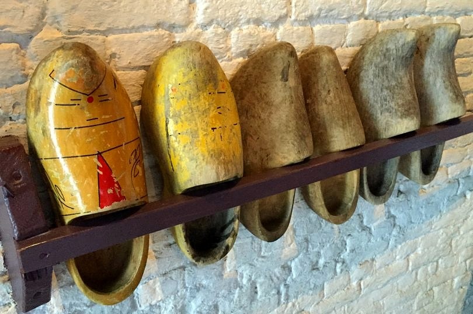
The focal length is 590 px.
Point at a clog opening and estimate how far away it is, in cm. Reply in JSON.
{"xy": [110, 267], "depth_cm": 67.1}
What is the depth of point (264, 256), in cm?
84.9
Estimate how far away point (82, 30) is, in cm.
62.4
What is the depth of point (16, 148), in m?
0.556
